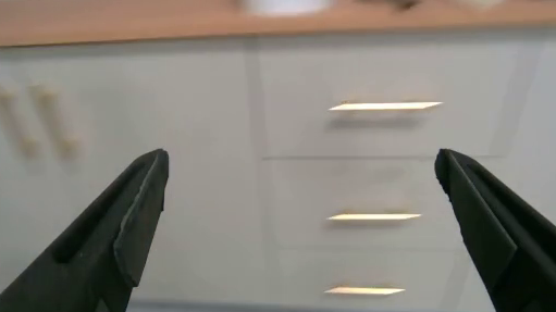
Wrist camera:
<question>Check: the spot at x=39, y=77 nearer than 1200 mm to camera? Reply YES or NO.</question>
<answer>YES.</answer>
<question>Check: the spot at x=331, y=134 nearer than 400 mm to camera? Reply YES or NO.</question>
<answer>NO.</answer>
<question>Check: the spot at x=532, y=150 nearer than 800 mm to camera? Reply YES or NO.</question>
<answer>YES.</answer>
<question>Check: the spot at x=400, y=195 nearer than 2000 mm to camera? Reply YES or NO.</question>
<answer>YES.</answer>
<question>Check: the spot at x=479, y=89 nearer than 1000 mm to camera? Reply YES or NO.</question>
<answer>YES.</answer>
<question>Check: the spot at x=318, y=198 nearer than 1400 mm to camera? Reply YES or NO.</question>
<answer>YES.</answer>
